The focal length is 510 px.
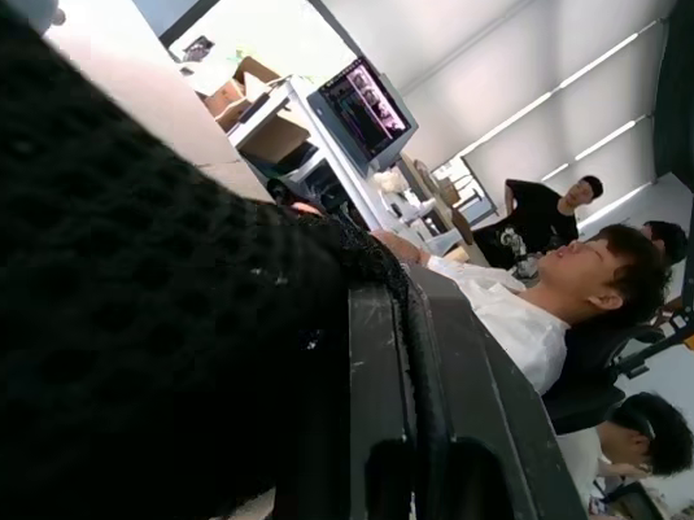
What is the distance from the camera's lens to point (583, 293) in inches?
36.04

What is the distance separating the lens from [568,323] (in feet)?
3.04

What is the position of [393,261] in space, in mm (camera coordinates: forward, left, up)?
(88, -8, 0)

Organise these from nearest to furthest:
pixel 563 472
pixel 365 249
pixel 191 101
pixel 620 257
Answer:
1. pixel 563 472
2. pixel 365 249
3. pixel 191 101
4. pixel 620 257

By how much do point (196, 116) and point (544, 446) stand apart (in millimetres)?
610

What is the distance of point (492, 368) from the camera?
6.7 cm

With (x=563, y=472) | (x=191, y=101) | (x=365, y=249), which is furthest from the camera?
(x=191, y=101)

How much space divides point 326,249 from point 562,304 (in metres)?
0.94

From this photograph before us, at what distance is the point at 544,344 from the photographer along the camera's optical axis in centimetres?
88.2

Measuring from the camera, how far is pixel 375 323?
0.231ft

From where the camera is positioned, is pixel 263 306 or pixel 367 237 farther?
pixel 367 237

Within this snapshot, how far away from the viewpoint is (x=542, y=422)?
6.4 centimetres

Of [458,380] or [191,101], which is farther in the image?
[191,101]

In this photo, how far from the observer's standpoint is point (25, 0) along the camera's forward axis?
1.025 ft

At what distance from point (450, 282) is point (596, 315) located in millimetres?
936

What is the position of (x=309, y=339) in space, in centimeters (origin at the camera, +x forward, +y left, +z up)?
(7.4, 0.5, -1.1)

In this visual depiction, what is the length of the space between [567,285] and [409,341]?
37.24 inches

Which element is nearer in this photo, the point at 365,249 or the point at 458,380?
the point at 458,380

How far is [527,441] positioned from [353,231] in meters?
0.05

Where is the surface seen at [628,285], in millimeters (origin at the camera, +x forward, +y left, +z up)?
(889, -489, -45)

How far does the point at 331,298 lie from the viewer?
0.248 ft

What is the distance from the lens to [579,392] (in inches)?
32.62

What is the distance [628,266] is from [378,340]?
961 millimetres
